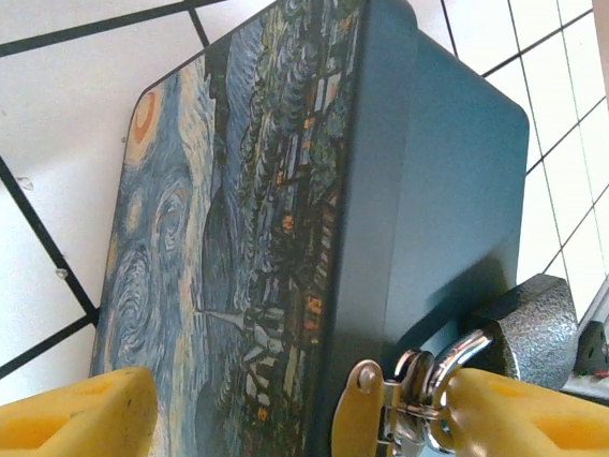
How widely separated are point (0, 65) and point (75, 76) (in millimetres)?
24

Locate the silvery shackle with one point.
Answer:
(462,351)

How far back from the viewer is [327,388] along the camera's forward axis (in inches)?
2.81

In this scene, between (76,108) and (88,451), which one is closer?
(88,451)

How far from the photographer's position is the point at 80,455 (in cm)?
6.2

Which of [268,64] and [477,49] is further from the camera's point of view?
[477,49]

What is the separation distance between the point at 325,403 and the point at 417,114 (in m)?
0.064

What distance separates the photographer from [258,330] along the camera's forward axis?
0.085 metres

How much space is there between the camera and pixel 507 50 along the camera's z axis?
36.9 centimetres

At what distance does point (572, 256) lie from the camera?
1.520ft

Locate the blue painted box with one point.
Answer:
(271, 222)

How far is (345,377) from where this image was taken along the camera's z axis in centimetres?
7.4

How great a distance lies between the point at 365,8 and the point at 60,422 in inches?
3.56

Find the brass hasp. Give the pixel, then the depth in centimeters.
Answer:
[357,421], 7.6 centimeters

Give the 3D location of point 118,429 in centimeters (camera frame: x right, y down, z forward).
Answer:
(-3.4, 3.7, 7.5)

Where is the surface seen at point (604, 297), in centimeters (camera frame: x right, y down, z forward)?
(36.7, 8.5, 52.5)

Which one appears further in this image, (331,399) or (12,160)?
(12,160)

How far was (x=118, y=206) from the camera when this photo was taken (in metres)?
0.167

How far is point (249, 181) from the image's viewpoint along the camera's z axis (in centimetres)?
9.9

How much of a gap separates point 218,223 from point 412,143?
50 mm
